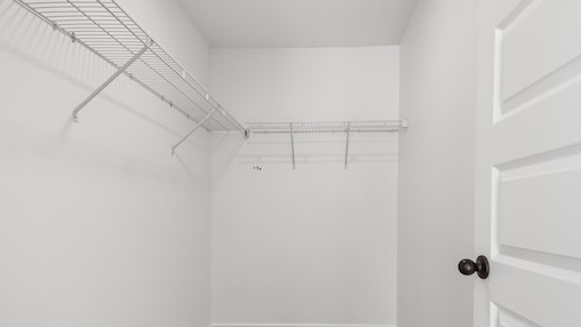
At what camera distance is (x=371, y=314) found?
2447mm

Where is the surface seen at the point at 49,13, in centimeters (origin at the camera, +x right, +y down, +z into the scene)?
(-81, -51, 113)

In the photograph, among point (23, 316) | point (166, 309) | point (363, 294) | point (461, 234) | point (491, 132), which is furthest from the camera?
point (363, 294)

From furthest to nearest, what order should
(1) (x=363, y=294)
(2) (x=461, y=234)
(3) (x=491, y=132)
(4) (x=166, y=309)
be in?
1. (1) (x=363, y=294)
2. (4) (x=166, y=309)
3. (2) (x=461, y=234)
4. (3) (x=491, y=132)

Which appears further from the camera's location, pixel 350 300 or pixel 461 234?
pixel 350 300

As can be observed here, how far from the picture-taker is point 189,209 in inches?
87.7

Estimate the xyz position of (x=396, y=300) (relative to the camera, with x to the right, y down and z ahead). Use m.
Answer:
(0.87, 1.11, 2.43)

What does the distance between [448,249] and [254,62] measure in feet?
6.75

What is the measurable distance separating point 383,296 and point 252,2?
2.39 m

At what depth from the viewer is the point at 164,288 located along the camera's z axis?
189 centimetres

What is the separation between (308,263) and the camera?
2533 millimetres

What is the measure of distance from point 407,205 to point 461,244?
0.87 metres

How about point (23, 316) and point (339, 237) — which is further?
point (339, 237)

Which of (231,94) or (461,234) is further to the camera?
(231,94)

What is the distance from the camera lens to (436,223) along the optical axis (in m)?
1.62

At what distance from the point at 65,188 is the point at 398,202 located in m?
2.11

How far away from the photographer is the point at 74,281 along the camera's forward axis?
1.26 m

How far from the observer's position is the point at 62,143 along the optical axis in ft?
3.92

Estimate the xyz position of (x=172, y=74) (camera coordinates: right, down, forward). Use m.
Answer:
(-0.60, -0.46, 1.66)

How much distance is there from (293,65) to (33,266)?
2.11m

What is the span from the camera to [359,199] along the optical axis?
2511mm

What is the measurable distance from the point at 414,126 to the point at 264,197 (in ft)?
4.27

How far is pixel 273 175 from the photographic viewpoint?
2594 mm
